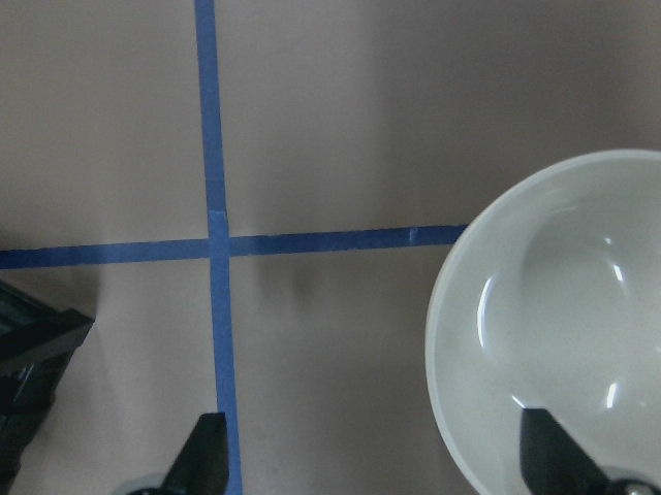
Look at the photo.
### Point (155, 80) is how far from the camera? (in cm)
23.7 cm

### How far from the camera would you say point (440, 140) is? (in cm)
24.2 cm

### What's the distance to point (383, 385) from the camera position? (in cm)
24.8 cm

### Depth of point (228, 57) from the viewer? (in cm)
23.7 cm

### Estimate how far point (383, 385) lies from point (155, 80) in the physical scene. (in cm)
19.2 cm

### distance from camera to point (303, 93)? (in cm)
23.9 cm

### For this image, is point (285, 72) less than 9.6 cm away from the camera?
nope

